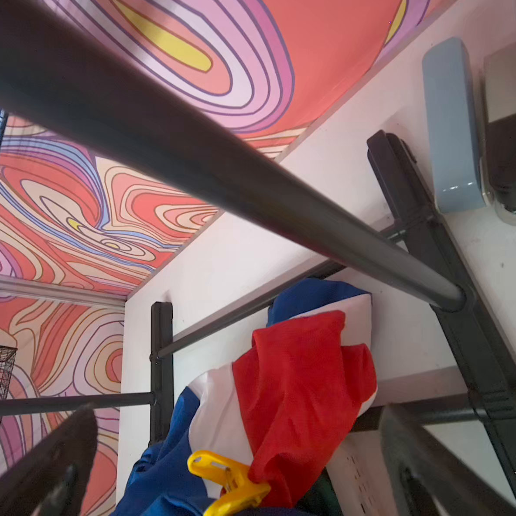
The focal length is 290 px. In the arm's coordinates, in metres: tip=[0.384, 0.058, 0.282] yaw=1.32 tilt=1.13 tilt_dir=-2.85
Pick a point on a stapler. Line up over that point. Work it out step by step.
Stapler: pixel (455, 128)
Going straight down, the gripper lands at: (453, 407)
Gap right in the image: about 0.063 m
Gap up in the image: about 0.216 m
Image right, in the arm's axes = (cos(yaw), sin(yaw)) = (cos(1.32), sin(1.32)) = (0.248, 0.969)
Image up, in the arm's axes = (-sin(yaw), cos(yaw)) = (-0.969, 0.248)
Move = gap right * image right + gap up * image up = 0.063 * (0.248, 0.969) + 0.216 * (-0.969, 0.248) = (-0.194, 0.115) m
Target = tip + move = (0.384, 0.058) + (-0.194, 0.115) = (0.190, 0.173) m
Distance to move = sqrt((-0.194)^2 + 0.115^2) = 0.226 m
Lined up to begin with (within 0.02 m)? 0.226 >= 0.02, so no
